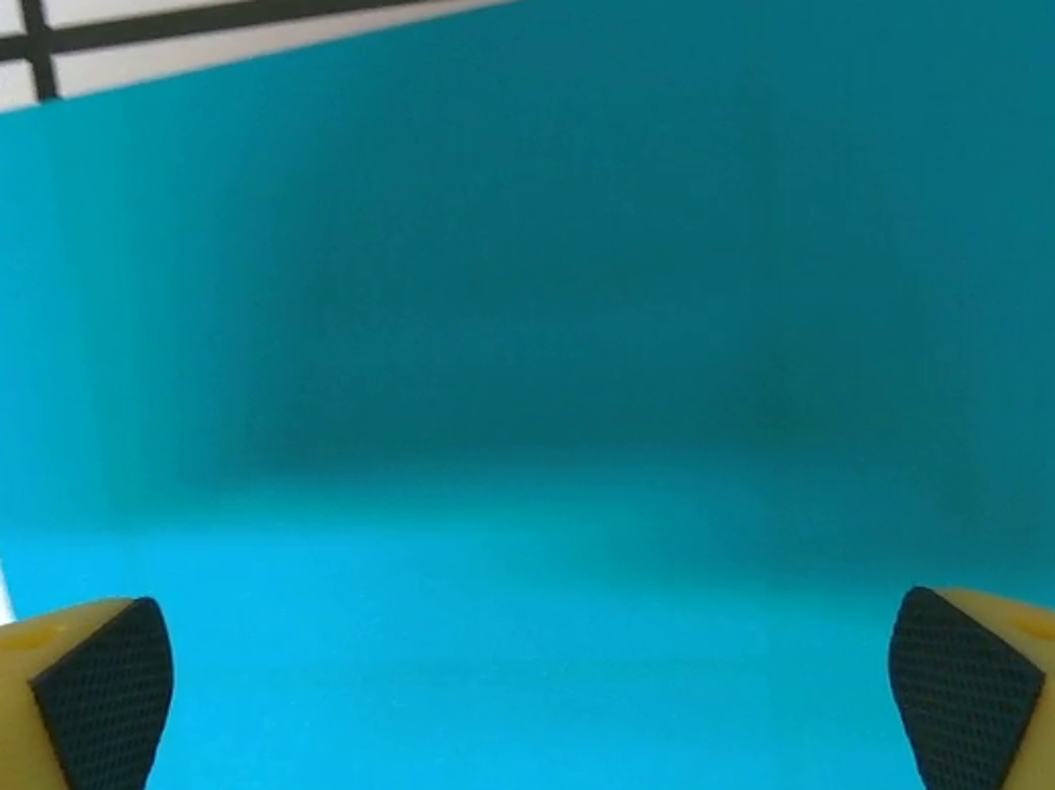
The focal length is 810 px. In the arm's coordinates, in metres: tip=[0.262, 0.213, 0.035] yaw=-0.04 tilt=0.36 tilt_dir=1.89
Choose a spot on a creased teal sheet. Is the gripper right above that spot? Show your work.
Creased teal sheet: pixel (527, 376)
Going straight down, the gripper lands at: (551, 548)
Gap right in the image ~ -0.003 m
Gap up in the image ~ 0.026 m
Image right, in the arm's axes = (cos(yaw), sin(yaw)) = (cos(-0.04), sin(-0.04)) = (0.999, -0.040)
Image up, in the arm's axes = (-sin(yaw), cos(yaw)) = (0.040, 0.999)
Move = gap right * image right + gap up * image up = -0.003 * (0.999, -0.040) + 0.026 * (0.040, 0.999) = (-0.002, 0.026) m
Target = tip + move = (0.262, 0.213) + (-0.002, 0.026) = (0.260, 0.239) m
Distance to move = sqrt((-0.002)**2 + 0.026**2) = 0.026 m
Lined up (within 0.02 m)? 0.026 >= 0.02, so no
